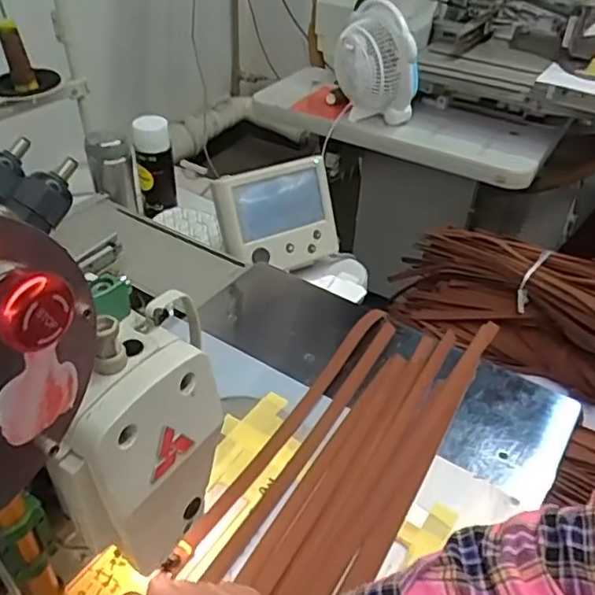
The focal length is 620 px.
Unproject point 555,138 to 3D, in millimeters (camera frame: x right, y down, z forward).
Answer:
(645, -399, 1558)

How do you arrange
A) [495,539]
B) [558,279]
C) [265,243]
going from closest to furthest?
[495,539] < [265,243] < [558,279]

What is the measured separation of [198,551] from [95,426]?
262 mm

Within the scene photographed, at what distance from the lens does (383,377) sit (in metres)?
0.72

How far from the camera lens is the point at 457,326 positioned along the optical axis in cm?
128.1

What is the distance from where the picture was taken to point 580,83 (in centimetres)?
155.3

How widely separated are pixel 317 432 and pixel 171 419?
1.014ft

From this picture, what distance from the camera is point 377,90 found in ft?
5.29

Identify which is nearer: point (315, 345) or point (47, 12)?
point (315, 345)

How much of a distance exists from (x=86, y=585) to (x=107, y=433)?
25.3cm

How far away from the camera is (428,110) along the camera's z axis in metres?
1.73

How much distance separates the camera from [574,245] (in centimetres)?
214.2

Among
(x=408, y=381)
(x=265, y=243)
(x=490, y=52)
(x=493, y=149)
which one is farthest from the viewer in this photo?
(x=490, y=52)

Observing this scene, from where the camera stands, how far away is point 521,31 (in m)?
1.79

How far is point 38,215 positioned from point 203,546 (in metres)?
0.40

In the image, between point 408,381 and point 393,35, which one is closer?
point 408,381

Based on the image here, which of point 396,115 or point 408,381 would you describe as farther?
point 396,115

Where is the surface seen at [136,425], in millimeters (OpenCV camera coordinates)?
(-92, 73, 356)

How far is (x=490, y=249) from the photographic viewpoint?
1.29 metres

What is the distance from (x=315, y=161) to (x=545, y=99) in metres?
0.83

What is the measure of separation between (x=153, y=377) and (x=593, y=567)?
263mm

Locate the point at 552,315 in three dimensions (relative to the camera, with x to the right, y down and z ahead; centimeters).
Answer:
(48.0, 3.5, 116.9)

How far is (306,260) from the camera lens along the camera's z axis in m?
1.05
